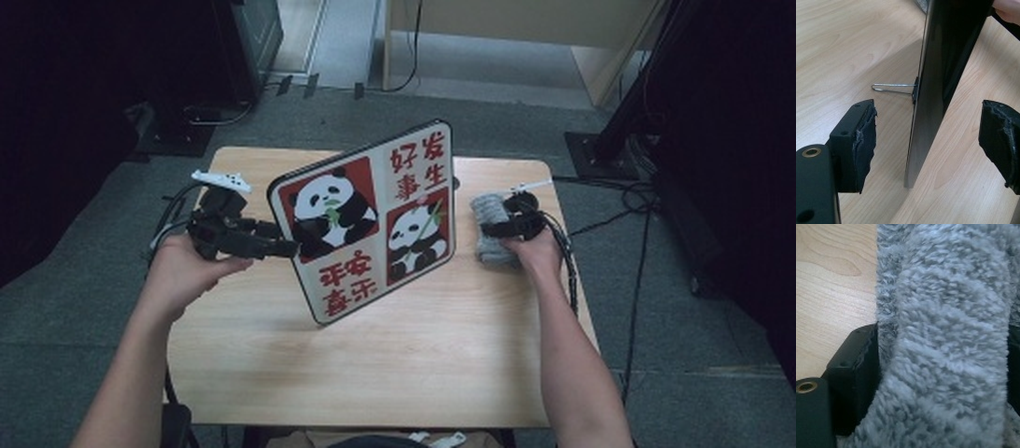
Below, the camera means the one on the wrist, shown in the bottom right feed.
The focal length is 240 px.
**Question:** Estimate the distance that separates the spot at pixel (806, 273) and the cloth at (950, 297). Report lengths in inches.
**Answer:** About 4.8in

**Question:** what's the real distance the spot at pixel (828, 378) to the spot at pixel (900, 415)
Report lengths in inches.
**Answer:** About 1.0in

**Question:** Depth check: which is nearer the camera, the spot at pixel (900, 415) or the spot at pixel (821, 257)?
**Answer:** The spot at pixel (900, 415)

**Question:** The cloth at (950, 297) — depth in inches?
**Answer:** About 2.4in

**Question:** What is the depth value of the spot at pixel (842, 323) in inches?
**Answer:** About 5.5in

**Question:** Distance of the spot at pixel (806, 273) from the lens in inches?
**Answer:** About 6.0in

**Question:** Check: the spot at pixel (921, 254) nearer than 1in to camera?
**Answer:** No

